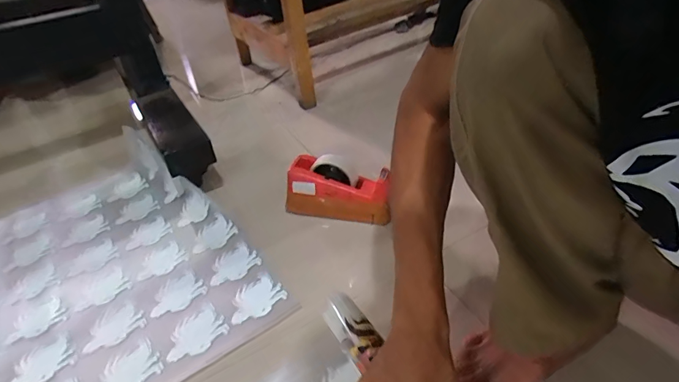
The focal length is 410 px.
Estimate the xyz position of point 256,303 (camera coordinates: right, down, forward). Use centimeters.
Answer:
(-13.1, 17.7, 65.1)

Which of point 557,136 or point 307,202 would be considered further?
point 307,202

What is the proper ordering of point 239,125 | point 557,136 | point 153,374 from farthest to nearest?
point 239,125, point 153,374, point 557,136

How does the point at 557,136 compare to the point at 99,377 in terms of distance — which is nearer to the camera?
the point at 557,136

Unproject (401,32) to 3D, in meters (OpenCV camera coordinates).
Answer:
(0.247, -0.635, 1.658)

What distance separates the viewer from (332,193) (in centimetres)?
75.6

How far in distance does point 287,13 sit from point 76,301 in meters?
0.760

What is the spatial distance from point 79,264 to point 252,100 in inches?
25.13

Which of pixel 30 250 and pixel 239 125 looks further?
pixel 239 125

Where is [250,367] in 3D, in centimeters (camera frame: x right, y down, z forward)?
(-12.0, 24.0, 56.1)

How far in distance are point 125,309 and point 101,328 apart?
42mm

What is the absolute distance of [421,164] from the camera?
0.429 meters

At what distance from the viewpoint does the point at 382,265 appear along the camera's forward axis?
26.93 inches

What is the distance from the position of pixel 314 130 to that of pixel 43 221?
2.213 ft

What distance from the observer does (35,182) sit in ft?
3.415

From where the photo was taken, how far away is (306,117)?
1172 millimetres

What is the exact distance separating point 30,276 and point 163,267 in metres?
0.250

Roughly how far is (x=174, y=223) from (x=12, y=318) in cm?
29.1

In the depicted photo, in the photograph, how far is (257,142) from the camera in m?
1.040

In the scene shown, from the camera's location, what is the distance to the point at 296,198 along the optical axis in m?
0.774

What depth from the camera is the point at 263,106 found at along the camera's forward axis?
118.4cm

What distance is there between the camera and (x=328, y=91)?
1.250m

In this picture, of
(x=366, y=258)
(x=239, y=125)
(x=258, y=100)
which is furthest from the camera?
(x=258, y=100)
